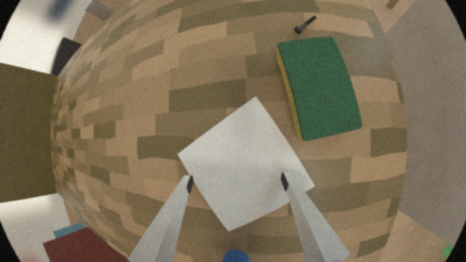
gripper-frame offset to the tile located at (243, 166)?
Go 0.2 inches to the right, 0.1 inches up and 0.6 inches forward.
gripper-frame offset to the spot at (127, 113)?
Go 6.5 inches to the left, 1.4 inches up and 3.4 inches forward.
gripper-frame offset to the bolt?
Go 2.6 inches to the right, 5.3 inches up and 2.3 inches forward.
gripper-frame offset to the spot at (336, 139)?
Go 3.8 inches to the right, 1.2 inches up and 0.5 inches forward.
